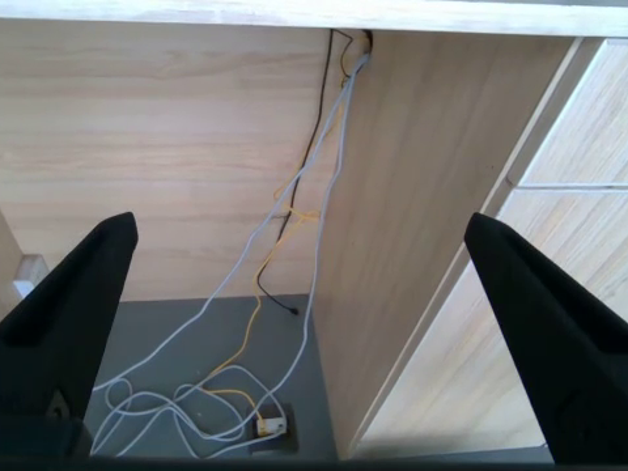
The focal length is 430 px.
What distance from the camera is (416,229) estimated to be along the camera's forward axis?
0.577 m

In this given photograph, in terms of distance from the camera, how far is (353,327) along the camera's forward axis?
849 mm

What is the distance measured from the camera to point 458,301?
515mm

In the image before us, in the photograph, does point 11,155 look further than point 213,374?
No

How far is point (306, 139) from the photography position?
90.7 centimetres

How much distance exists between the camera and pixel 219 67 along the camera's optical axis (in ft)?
2.558

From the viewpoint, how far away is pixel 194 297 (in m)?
1.224

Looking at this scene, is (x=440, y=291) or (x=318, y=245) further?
(x=318, y=245)

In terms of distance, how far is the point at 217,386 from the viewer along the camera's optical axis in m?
1.068

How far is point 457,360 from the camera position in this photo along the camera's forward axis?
0.622m

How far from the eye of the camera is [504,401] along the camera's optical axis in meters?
0.754

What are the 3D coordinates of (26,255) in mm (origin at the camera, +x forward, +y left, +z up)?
(1012, 692, -50)

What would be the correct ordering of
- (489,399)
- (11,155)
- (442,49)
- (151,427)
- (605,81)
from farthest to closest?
1. (151,427)
2. (11,155)
3. (489,399)
4. (442,49)
5. (605,81)

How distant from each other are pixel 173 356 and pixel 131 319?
16.6cm

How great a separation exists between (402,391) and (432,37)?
19.47 inches

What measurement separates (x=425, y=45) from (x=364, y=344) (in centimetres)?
49.0

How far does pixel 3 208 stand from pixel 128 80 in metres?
0.441

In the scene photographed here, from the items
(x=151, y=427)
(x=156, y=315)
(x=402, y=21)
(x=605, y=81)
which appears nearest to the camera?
(x=402, y=21)

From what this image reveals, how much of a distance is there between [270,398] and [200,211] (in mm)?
480

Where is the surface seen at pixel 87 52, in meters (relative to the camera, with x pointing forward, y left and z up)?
(0.726, 0.384, 0.310)

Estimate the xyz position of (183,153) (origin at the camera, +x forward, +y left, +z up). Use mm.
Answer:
(893, 266, 166)

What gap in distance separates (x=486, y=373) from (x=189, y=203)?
67.6cm
